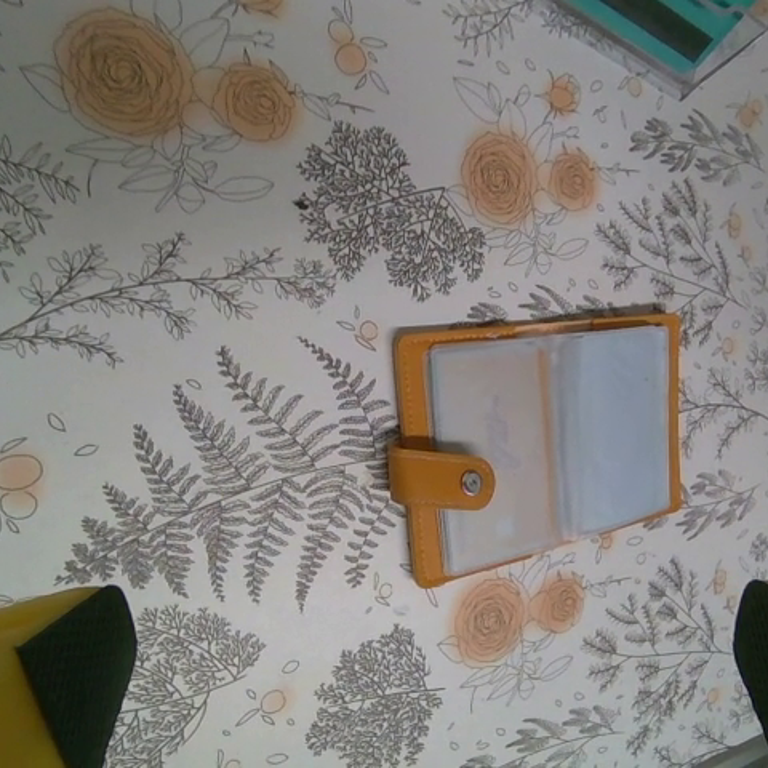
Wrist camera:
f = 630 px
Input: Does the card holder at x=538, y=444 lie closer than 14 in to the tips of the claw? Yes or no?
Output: Yes.
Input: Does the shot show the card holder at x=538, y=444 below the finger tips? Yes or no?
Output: No.
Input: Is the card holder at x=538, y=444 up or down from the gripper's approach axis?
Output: Down.
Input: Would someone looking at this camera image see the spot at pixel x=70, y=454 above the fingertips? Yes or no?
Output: Yes.
